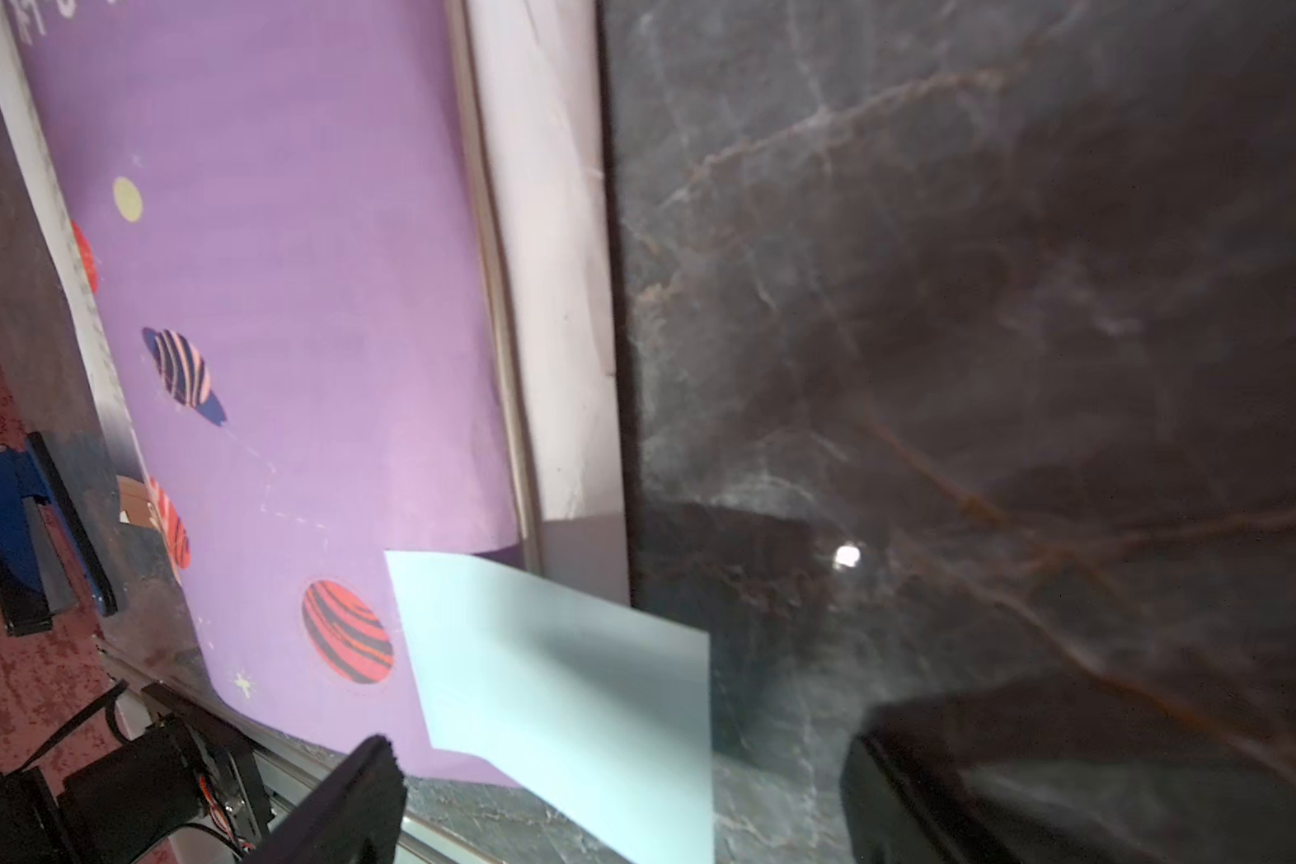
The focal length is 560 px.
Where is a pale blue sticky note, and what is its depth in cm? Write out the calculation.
Location: (541, 649)
Opposite edges: (392, 582), (711, 777)
Size in the image = √((711 − 392)² + (777 − 582)²) = 374 px
Real size ≈ 8.7 cm
Distance from the camera = focal length × real size / size in the image = 560 × 8.7 / 374 = 13.0 cm
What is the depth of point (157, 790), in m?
0.343
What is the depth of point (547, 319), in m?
0.110
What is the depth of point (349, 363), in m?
0.121
